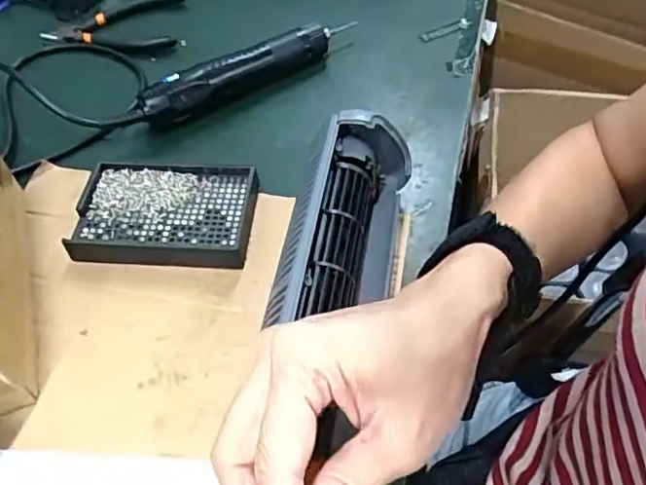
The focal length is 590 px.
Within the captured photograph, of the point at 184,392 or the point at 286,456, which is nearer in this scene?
the point at 286,456

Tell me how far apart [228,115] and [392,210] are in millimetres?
187

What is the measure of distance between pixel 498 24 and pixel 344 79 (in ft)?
1.811

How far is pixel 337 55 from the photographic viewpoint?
1.976 feet

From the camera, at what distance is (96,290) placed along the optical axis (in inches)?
17.28

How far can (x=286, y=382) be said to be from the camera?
8.17 inches

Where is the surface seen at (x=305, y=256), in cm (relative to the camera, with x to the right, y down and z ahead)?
(-1.1, 0.9, 36.0)

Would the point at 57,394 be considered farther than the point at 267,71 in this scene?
No

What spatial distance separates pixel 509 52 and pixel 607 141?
751 mm

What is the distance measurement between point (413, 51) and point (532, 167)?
0.281 meters

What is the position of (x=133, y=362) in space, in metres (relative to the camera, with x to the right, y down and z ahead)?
(-0.130, 0.082, 0.402)

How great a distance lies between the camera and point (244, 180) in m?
0.479

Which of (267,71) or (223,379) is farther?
(267,71)

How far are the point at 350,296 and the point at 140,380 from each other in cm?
15.2

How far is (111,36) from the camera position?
62.8 centimetres

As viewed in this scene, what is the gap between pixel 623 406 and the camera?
25.3 centimetres

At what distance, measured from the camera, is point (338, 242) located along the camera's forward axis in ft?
1.283

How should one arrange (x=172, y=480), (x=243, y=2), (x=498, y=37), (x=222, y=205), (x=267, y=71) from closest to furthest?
(x=172, y=480) → (x=222, y=205) → (x=267, y=71) → (x=243, y=2) → (x=498, y=37)

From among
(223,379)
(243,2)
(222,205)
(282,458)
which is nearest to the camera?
(282,458)

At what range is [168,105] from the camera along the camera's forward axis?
0.525 m

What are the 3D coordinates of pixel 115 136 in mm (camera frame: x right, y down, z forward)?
(-188, -96, 531)

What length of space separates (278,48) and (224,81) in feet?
0.209

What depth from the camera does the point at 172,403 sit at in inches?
15.01
